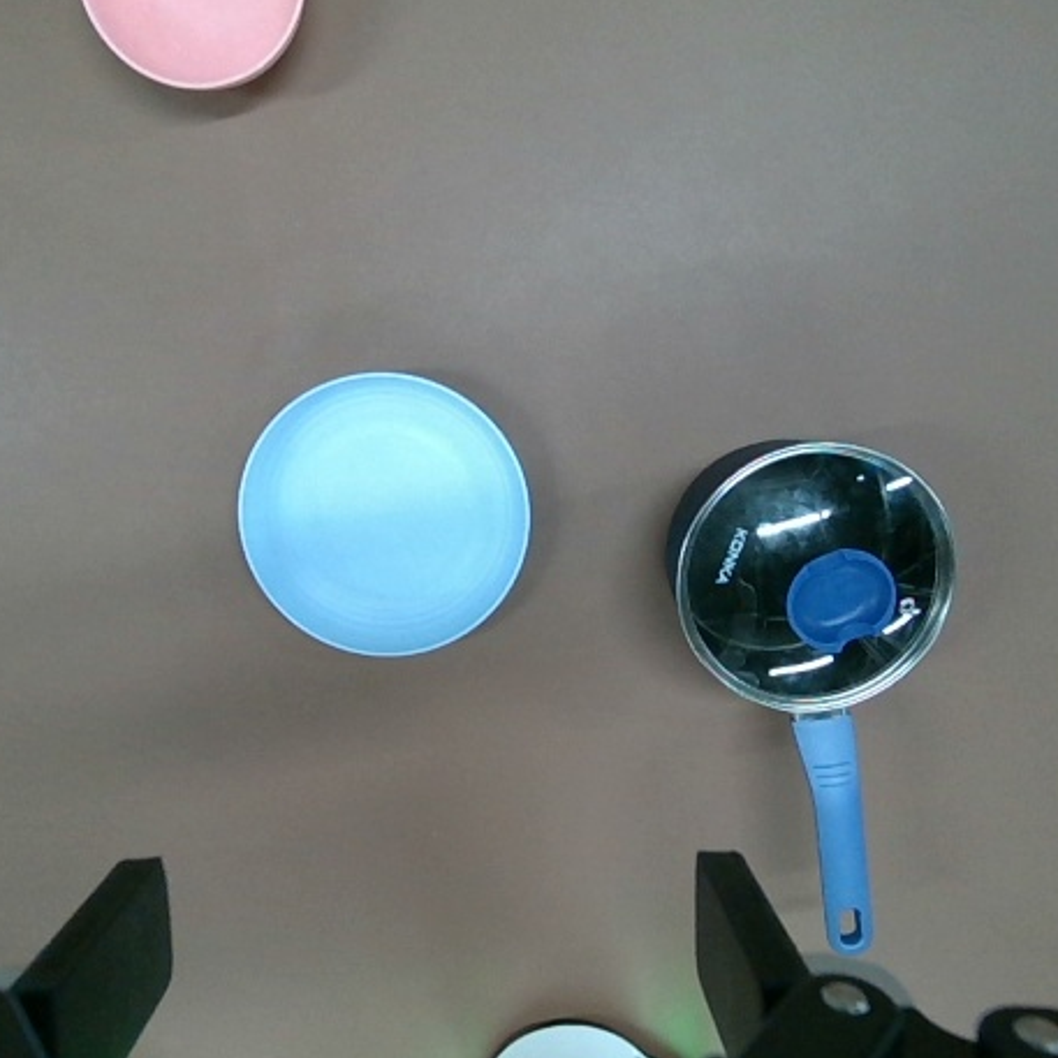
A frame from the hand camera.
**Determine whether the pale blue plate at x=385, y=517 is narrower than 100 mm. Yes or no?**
no

